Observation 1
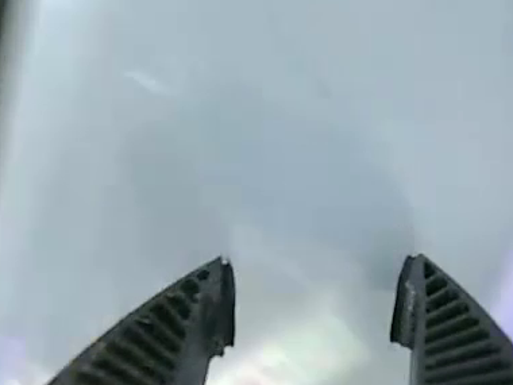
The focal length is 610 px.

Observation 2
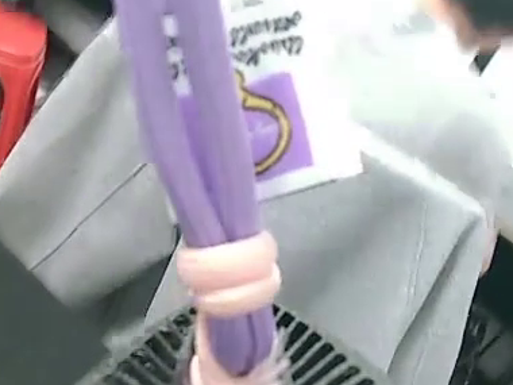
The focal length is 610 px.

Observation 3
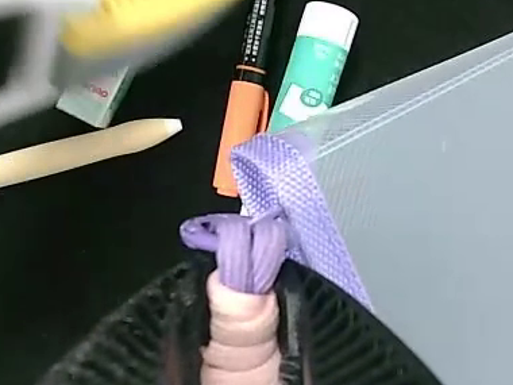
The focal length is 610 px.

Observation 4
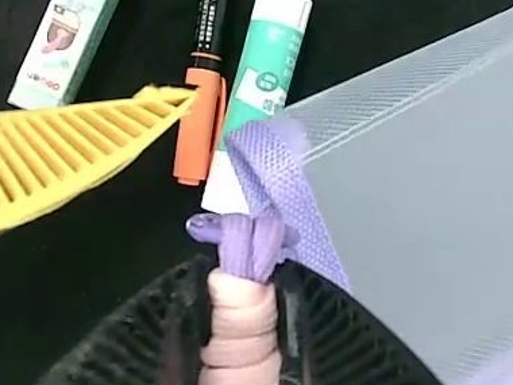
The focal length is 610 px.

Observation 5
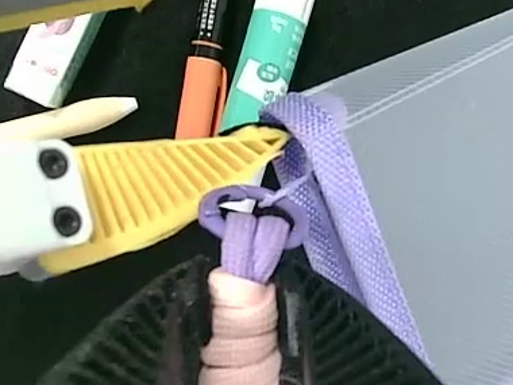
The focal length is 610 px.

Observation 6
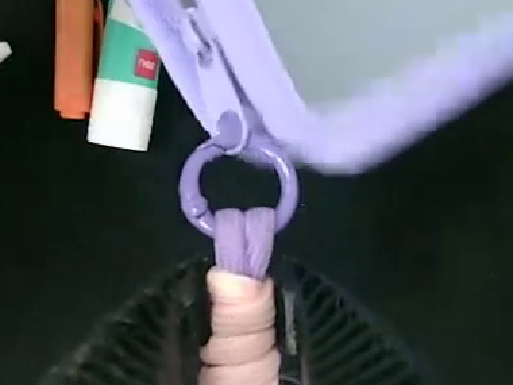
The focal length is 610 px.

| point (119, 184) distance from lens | 22.0 cm |
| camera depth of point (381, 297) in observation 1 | 15.8 cm |
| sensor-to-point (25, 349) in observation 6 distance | 22.3 cm |
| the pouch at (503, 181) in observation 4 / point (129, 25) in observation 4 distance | 14.7 cm |
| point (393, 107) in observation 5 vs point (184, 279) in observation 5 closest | Point (184, 279) in observation 5 |
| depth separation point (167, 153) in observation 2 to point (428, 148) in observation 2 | 56.9 cm |
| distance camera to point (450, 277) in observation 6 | 23.5 cm |
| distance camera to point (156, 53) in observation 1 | 13.5 cm |
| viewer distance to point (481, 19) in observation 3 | 22.9 cm |
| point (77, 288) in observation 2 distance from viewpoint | 69.4 cm |
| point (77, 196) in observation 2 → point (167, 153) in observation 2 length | 61.1 cm |
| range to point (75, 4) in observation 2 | 231.7 cm |
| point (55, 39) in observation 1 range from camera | 13.5 cm |
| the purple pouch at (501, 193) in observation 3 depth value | 17.4 cm |
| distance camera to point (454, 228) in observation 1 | 14.7 cm |
